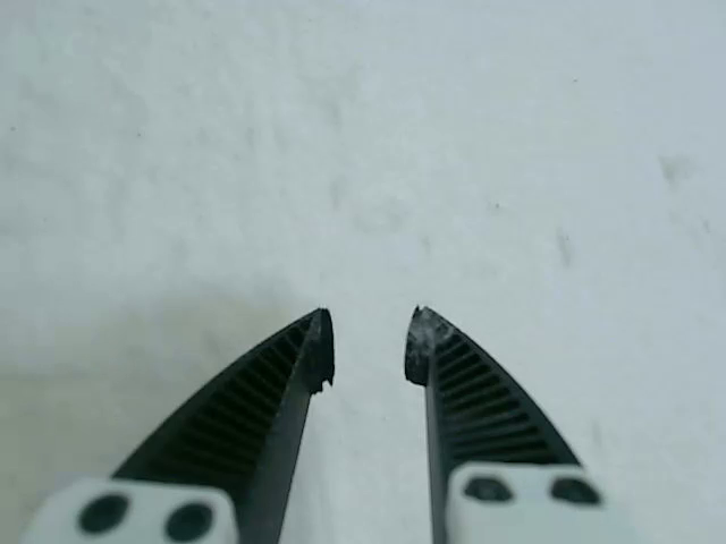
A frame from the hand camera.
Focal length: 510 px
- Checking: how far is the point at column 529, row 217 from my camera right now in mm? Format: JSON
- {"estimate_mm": 212}
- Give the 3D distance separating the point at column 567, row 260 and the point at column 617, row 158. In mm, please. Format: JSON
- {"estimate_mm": 60}
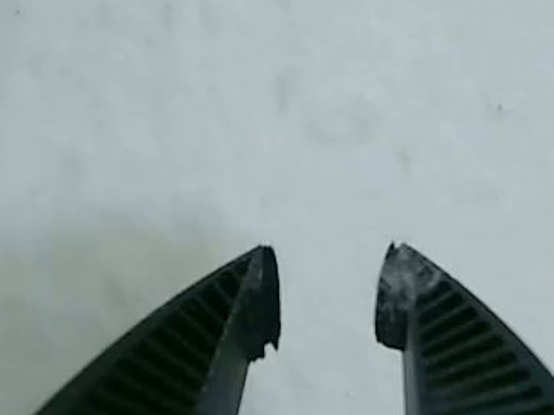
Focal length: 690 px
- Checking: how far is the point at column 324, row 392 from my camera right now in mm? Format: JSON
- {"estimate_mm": 173}
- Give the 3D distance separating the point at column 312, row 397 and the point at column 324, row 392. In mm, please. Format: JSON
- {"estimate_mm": 3}
